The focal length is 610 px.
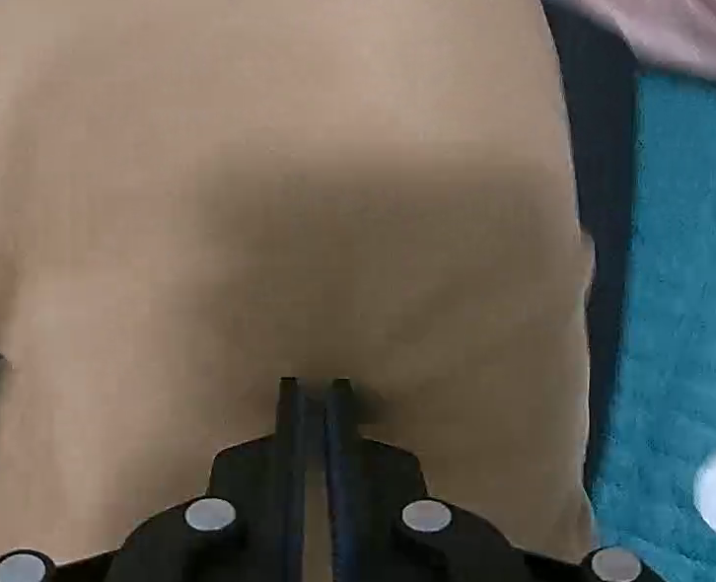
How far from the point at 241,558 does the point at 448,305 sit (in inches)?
2.85

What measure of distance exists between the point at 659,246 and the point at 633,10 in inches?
5.43

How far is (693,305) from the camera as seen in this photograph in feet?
0.85

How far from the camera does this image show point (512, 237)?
128 mm

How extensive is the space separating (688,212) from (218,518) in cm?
28.5

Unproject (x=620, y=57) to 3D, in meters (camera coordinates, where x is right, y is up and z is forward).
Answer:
(0.113, 0.096, 0.229)

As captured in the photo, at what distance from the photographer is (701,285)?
0.862 feet

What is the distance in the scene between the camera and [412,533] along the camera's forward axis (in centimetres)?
7.5

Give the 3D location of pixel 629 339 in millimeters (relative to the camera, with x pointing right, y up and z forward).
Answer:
(128, -24, 267)

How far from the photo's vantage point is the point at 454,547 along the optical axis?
72 millimetres

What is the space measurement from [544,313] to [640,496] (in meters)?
0.16

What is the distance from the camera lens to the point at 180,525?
7.4cm

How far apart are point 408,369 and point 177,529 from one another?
2.63 inches

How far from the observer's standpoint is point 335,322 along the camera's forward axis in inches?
5.20

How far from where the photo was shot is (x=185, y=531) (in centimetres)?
7.3

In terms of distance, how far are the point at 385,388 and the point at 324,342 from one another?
0.053ft

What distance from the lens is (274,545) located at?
0.08 metres

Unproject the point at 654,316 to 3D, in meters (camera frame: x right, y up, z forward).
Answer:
(0.141, -0.014, 0.267)
